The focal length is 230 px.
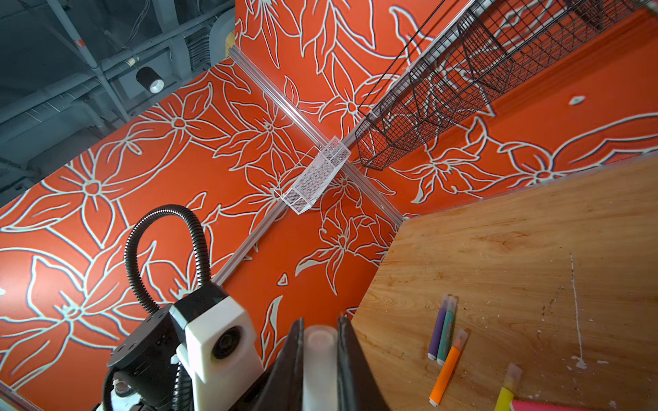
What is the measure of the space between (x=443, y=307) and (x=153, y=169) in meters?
0.88

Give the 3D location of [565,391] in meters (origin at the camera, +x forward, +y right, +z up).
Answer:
(0.295, 0.315, -0.232)

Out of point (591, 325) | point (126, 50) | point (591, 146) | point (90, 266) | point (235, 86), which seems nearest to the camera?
point (591, 325)

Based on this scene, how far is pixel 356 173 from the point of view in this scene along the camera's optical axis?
0.96m

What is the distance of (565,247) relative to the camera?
0.41m

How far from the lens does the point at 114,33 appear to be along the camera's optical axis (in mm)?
2077

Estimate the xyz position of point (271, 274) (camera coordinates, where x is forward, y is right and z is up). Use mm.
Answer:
(768, -167, -235)

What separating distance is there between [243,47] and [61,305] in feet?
2.99

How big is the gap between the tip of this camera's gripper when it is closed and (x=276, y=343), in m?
0.75

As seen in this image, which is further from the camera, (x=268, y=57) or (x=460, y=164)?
(x=268, y=57)

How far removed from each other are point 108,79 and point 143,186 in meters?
2.10

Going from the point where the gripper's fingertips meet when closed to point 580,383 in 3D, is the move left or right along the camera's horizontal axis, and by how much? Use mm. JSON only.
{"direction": "right", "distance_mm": 329}

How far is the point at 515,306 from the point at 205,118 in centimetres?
96.2

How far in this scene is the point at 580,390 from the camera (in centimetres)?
28.7

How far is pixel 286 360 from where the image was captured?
0.07 metres

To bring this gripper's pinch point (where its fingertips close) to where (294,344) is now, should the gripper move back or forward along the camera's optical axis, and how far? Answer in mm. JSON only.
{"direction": "back", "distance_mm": 18}

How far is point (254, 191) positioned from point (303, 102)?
0.37 m

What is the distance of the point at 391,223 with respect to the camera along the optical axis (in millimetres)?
998

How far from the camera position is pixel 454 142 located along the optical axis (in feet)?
2.09

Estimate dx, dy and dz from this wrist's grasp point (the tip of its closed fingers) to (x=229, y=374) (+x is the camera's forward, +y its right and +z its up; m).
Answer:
(0.055, -0.059, -0.056)

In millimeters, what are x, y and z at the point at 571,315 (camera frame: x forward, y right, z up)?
(342, 372, -163)

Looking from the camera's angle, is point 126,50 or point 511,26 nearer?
point 511,26

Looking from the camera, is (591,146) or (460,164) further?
(460,164)

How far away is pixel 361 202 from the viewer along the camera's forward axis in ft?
3.19

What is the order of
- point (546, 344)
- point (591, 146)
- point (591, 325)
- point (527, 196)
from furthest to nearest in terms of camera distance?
1. point (527, 196)
2. point (591, 146)
3. point (546, 344)
4. point (591, 325)

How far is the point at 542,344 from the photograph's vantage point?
1.131 ft

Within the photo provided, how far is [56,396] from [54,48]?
8.276 ft
